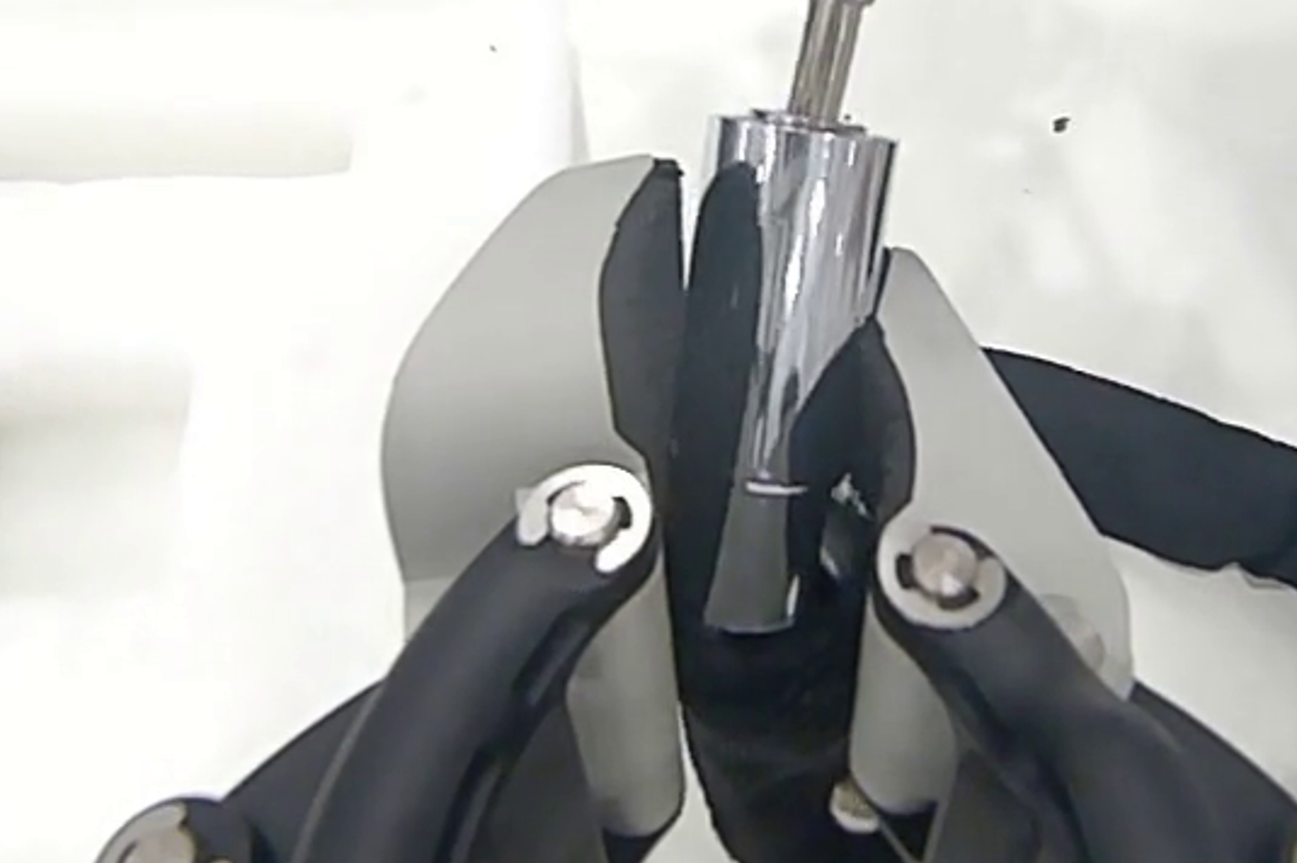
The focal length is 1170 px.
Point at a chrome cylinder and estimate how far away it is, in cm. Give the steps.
Pixel: (818, 178)
Edges: (747, 632), (807, 119)
Apparent size = sqrt((807 - 747)**2 + (632 - 119)**2) = 516 px
Physical size ~ 4.8 cm
Depth = focal length * physical size / apparent size = 1170 * 4.8 / 516 = 10.9 cm
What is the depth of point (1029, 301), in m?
0.301
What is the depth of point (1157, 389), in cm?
28.8
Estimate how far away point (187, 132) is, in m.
0.270
